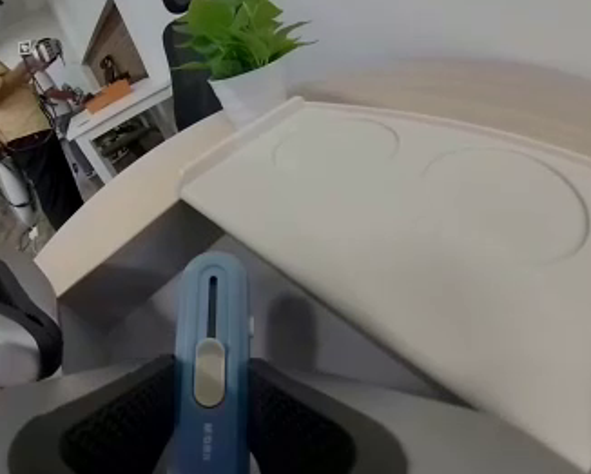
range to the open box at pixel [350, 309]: 10.6 cm
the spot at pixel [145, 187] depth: 36.0 cm
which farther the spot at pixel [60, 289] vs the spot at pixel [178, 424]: the spot at pixel [60, 289]
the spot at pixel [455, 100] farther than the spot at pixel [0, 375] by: 31.2 cm
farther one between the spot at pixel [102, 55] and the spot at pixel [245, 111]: the spot at pixel [102, 55]
